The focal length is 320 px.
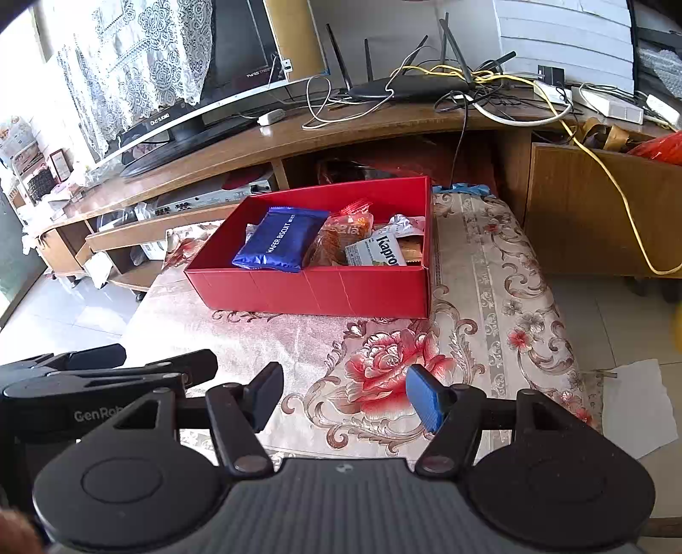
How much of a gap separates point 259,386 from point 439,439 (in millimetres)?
66

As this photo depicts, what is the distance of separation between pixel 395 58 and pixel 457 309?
0.676 metres

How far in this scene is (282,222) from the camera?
1.126ft

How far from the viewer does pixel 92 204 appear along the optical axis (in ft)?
2.197

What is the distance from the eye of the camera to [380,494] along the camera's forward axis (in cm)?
4.8

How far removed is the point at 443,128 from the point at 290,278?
30.8 cm

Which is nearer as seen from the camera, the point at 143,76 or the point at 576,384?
the point at 576,384

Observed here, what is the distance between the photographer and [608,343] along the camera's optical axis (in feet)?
1.558

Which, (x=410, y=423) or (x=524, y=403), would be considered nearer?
(x=524, y=403)

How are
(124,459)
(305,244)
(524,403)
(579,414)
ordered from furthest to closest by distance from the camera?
1. (305,244)
2. (579,414)
3. (524,403)
4. (124,459)

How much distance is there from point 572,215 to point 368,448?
447 mm

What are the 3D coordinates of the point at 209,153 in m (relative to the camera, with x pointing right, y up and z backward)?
(-0.268, 0.285, -0.546)

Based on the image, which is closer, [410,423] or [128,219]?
[410,423]

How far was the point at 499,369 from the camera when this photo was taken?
0.840ft

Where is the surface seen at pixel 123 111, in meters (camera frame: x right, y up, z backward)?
(-0.619, 0.521, -0.612)

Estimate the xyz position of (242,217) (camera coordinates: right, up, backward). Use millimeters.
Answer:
(-153, 119, -450)

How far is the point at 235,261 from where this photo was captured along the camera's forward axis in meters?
0.314

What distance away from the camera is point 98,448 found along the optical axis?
4.8 cm

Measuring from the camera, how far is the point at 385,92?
1.577 ft

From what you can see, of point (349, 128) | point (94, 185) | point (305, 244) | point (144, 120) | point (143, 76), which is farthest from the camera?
point (94, 185)

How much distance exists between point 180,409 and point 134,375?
54 mm

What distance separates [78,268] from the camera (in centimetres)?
101.6

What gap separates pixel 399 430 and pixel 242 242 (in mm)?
341
